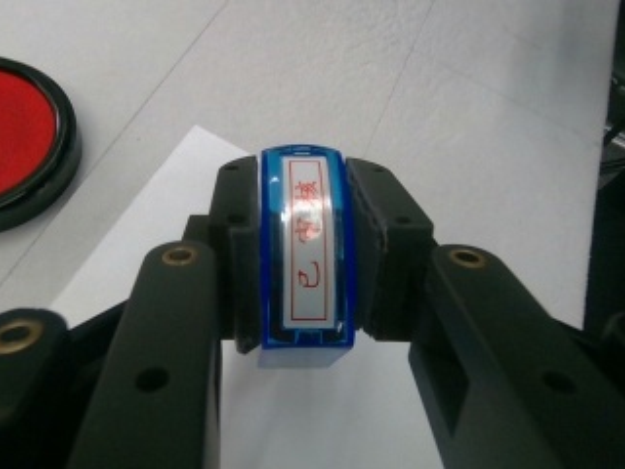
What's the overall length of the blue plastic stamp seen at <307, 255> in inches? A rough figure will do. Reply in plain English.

The length of the blue plastic stamp seen at <307, 255> is about 2in.

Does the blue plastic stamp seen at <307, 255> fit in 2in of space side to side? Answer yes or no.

Yes.

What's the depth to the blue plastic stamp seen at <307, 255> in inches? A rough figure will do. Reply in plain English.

The blue plastic stamp seen at <307, 255> lies at roughly 3in from the camera.

